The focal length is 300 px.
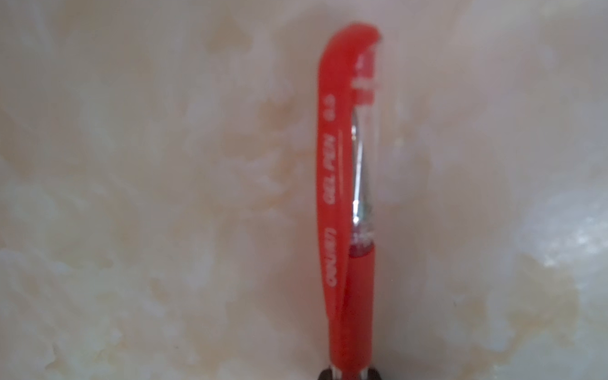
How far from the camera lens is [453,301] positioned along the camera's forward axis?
0.233 ft

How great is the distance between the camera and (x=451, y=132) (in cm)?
6.0

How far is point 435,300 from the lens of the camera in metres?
0.07

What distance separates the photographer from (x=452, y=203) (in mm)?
64

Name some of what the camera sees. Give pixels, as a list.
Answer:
- red pen [361, 302]

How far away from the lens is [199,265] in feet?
0.34

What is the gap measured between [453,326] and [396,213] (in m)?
0.03

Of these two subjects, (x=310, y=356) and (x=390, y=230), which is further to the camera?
(x=310, y=356)

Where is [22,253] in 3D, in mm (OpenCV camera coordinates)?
(-114, 25, 144)

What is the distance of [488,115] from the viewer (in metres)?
0.06

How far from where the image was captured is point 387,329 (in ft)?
0.27

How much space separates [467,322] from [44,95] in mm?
135

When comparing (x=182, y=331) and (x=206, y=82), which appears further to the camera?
(x=182, y=331)

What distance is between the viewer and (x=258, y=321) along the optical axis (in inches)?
4.01

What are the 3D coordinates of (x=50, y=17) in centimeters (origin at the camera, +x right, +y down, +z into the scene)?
(-6.5, -4.2, 9.4)

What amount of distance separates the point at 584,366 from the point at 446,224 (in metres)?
0.05

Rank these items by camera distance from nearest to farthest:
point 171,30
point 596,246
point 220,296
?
point 596,246
point 171,30
point 220,296

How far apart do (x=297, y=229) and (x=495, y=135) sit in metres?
0.05
